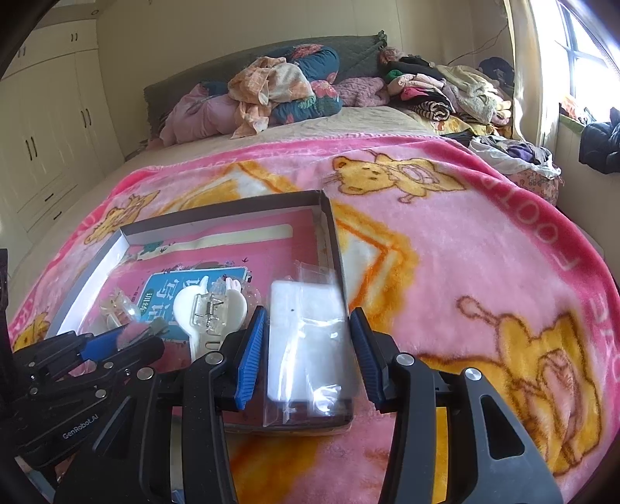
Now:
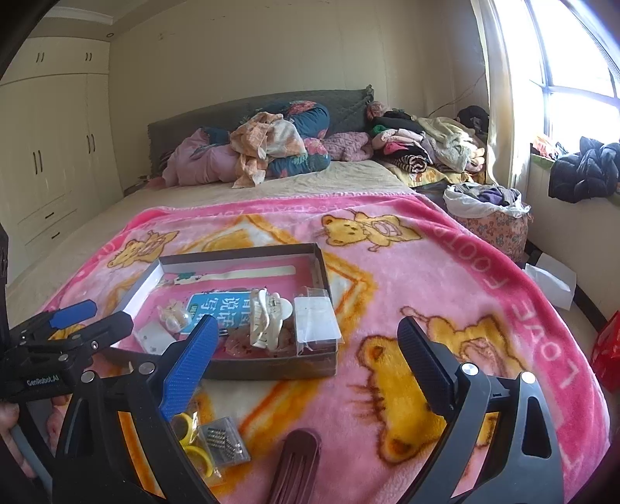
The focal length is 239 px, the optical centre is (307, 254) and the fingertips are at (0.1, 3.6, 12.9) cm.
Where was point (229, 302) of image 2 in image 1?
[190, 286]
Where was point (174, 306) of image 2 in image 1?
[116, 299]
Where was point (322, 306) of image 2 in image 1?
[322, 310]
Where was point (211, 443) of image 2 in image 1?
out of view
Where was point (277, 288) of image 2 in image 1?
[262, 260]
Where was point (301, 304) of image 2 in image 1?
[285, 300]
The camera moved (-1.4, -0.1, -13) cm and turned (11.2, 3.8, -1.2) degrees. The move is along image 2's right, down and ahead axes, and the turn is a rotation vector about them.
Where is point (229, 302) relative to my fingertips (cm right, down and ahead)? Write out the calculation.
In image 1: (190, 286)
Lens distortion: small
Corrected for the turn = (190, 286) rotated by (-11.2, -3.8, 1.2) degrees = (162, 335)
Shift in x = 162 − 229 = -67 px
Pixels from centre = 162 − 307 = -145 px
Depth = (focal length × move right − pixels from centre × move ahead) / shift = (239 × (-1.4) − (-145) × (-13)) / (-67) = (-334.6 − 1885) / (-67) = -2219.6 / (-67) = 33.1 cm
Right of the camera ≈ -11.5 cm
Down from the camera ≈ 7.0 cm
From the fingertips = (right, down, depth) − fingertips = (-11.5, 7.0, 33.1) − (0.1, 3.6, 12.9) = (-11.6, 3.4, 20.2) cm
Would the fingertips close on that exact spot? no
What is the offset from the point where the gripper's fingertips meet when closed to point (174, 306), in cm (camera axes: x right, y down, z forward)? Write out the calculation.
In image 1: (116, 299)
Lens distortion: too large to triangulate
Depth ≈ 27.6 cm
Right of the camera ≈ -17.7 cm
Down from the camera ≈ 7.0 cm
From the fingertips = (right, down, depth) − fingertips = (-17.7, 7.0, 27.6) − (0.1, 3.6, 12.9) = (-17.8, 3.4, 14.7) cm
Would the fingertips close on that exact spot? no
